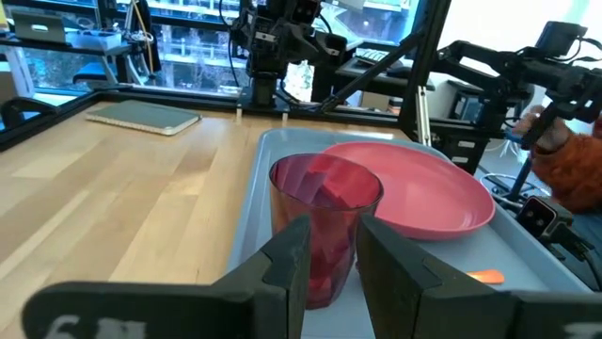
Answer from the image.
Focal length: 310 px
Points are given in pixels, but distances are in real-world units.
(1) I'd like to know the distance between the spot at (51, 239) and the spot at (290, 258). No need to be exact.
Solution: roughly 35 cm
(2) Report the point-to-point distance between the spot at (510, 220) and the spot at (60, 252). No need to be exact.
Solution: roughly 53 cm
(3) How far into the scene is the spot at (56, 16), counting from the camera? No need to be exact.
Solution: roughly 168 cm
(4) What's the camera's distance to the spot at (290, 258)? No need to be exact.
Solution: roughly 7 cm
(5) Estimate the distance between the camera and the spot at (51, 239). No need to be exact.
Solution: roughly 31 cm
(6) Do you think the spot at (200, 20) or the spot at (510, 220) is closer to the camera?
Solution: the spot at (510, 220)
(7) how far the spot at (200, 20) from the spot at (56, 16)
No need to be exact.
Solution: roughly 129 cm
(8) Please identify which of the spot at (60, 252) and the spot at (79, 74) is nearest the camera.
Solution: the spot at (60, 252)
